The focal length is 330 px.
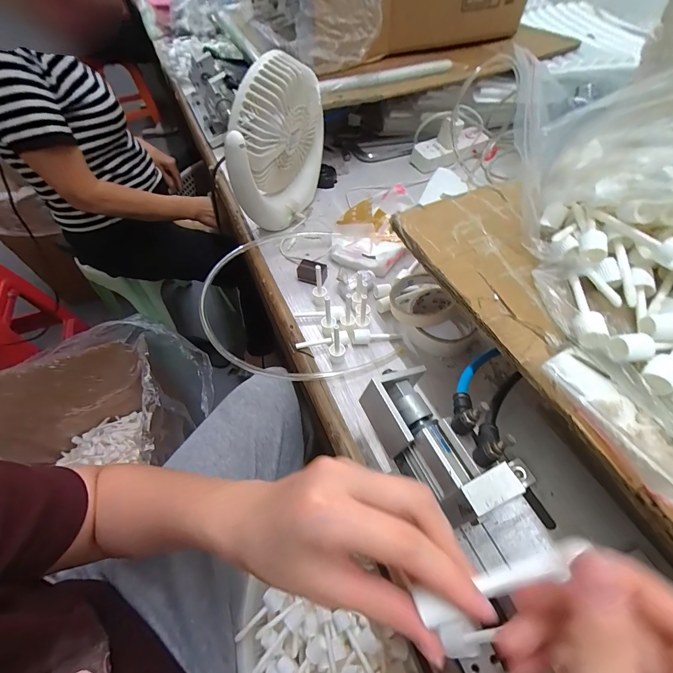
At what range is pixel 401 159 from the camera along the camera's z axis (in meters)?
0.674

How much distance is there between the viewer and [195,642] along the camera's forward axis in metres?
0.342

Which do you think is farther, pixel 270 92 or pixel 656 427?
pixel 270 92

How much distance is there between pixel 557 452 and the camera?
288 millimetres

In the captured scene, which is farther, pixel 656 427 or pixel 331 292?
pixel 331 292

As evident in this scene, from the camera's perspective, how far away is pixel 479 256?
0.312 m

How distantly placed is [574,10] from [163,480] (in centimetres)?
134.6

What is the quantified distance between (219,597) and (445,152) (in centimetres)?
76.3

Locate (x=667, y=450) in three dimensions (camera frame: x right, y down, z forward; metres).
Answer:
(0.184, 0.064, 0.186)

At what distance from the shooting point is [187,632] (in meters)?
0.344

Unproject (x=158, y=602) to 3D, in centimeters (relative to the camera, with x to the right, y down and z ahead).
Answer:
(-18.4, 27.5, 34.5)

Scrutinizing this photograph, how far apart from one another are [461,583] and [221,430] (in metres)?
0.331

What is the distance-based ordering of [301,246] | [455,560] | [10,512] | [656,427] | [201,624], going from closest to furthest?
[455,560] → [656,427] → [10,512] → [201,624] → [301,246]

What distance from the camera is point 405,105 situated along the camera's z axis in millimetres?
712

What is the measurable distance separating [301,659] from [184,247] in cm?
80.7

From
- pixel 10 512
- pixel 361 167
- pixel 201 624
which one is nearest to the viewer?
pixel 10 512

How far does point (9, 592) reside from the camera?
0.197 meters

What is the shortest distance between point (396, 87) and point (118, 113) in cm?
55.8

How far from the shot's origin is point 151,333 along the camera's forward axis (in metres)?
0.781

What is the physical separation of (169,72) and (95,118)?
535mm

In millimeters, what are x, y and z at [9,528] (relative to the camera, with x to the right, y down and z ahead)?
(-207, 122, 211)

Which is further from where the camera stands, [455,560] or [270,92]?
[270,92]

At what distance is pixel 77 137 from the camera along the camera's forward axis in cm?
63.6
